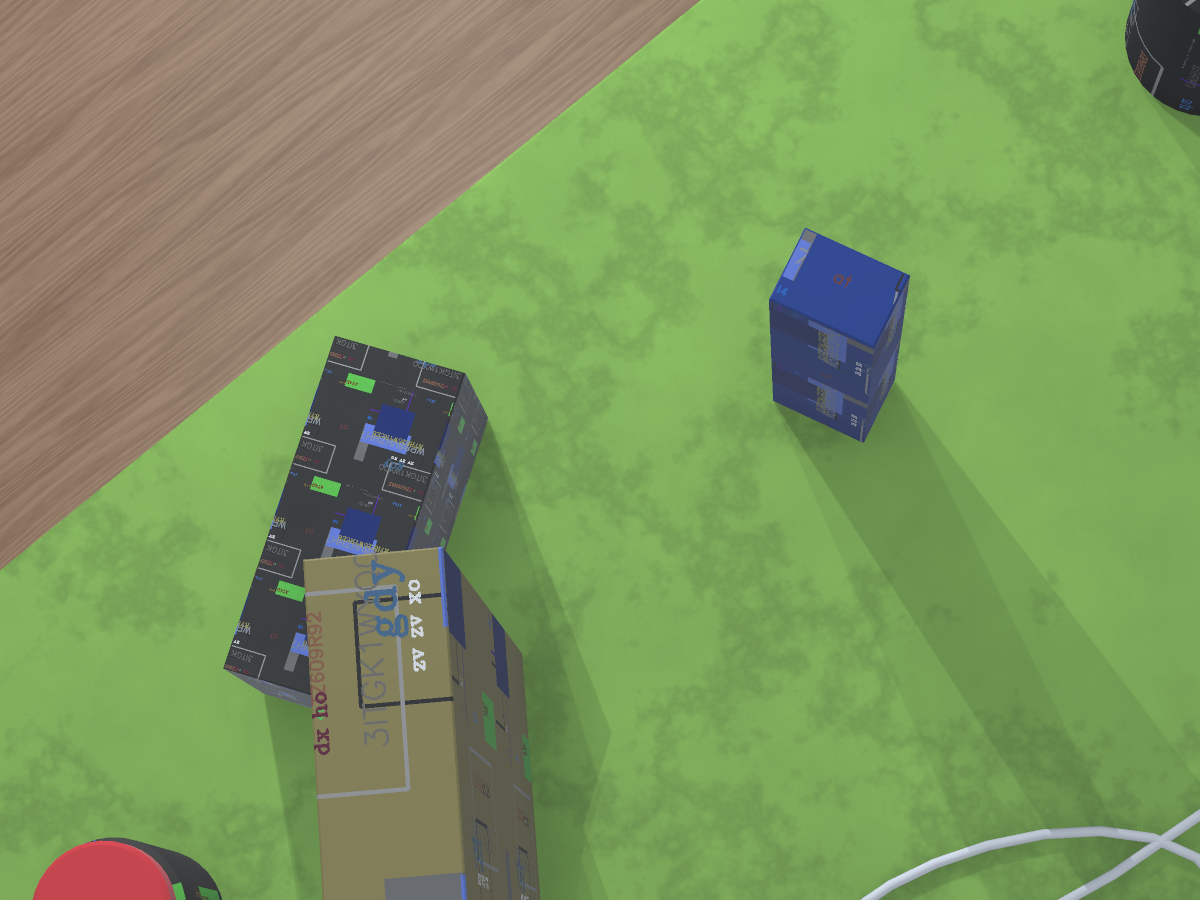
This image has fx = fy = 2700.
Distance of the surface at [970, 219] from the lens in m?

Depth: 1.34 m.

How far away from the viewer does the surface at [1053, 309] sit in m?

1.33 m or so.

Depth reading at the box at [836, 334] in m?

It's 1.15 m away.

Does the surface at [528, 826] lie beyond 0.52 m of the camera? Answer yes or no.

yes

How far off is the surface at [511, 816] from whoever took this picture in m?

1.19 m, roughly.

depth from camera for the surface at [277, 587]
I need it in m.

The depth is 1.23 m.

How far away does the surface at [1003, 462] sit from the point where this was shot in m?

The surface at [1003, 462] sits about 1.32 m away.

Is the surface at [61, 859] less than 0.5 m away from where the picture was taken? Answer yes or no.

no

